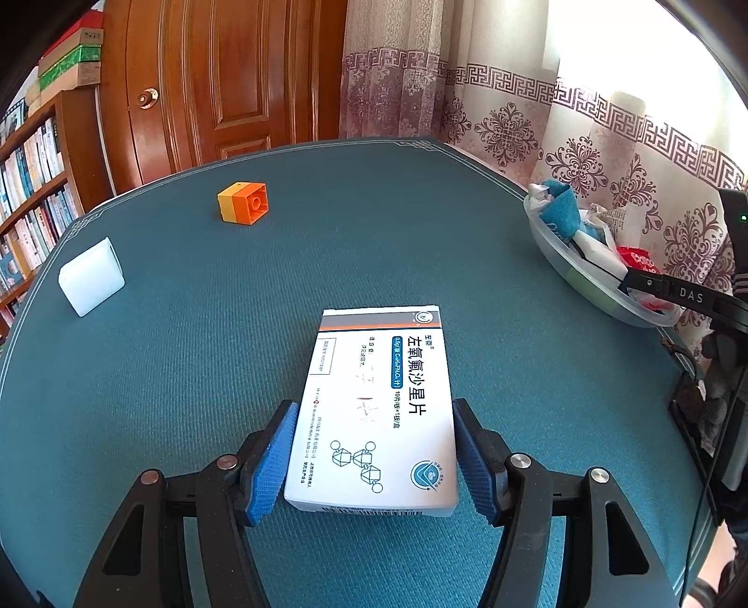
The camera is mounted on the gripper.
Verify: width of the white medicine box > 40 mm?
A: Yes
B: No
A
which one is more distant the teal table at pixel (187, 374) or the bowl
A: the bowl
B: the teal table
A
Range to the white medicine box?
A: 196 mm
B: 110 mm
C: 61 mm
B
